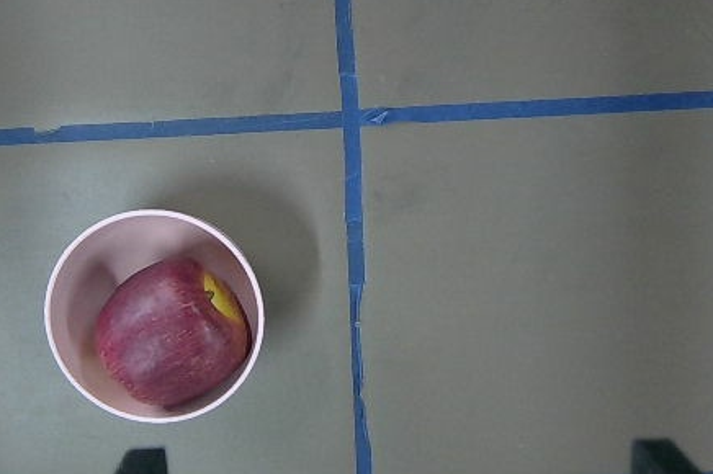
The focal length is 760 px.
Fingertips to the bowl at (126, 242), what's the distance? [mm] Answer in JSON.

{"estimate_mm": 322}

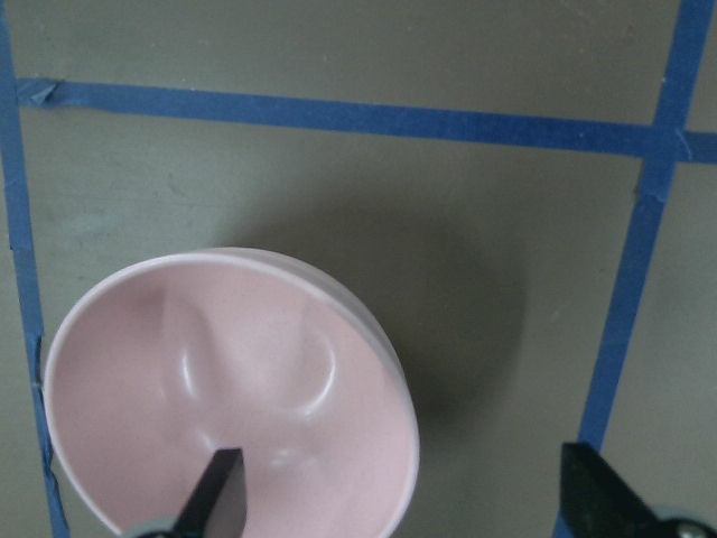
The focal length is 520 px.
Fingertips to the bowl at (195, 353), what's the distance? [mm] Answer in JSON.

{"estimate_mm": 100}

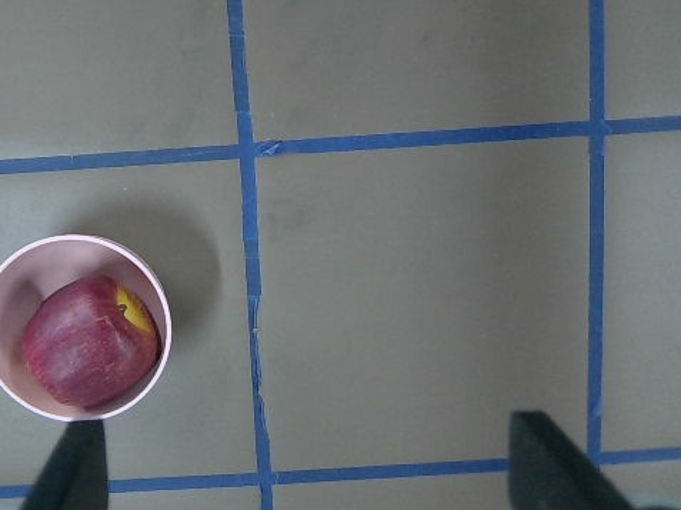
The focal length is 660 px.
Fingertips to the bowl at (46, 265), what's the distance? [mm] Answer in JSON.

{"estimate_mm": 328}

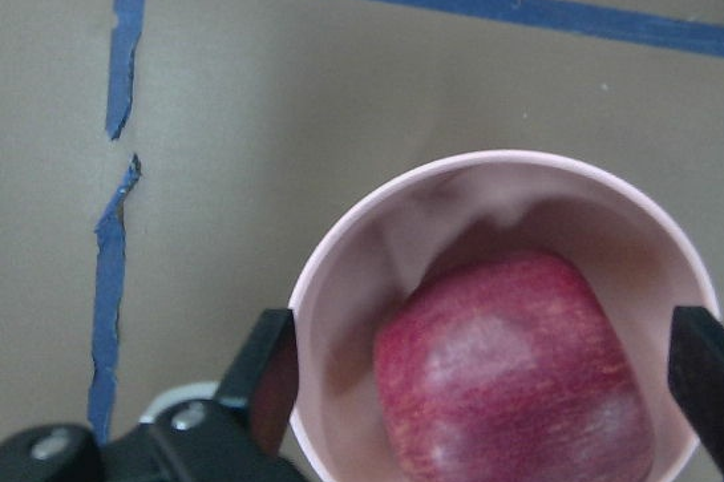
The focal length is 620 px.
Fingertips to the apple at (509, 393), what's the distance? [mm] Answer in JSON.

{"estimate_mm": 17}

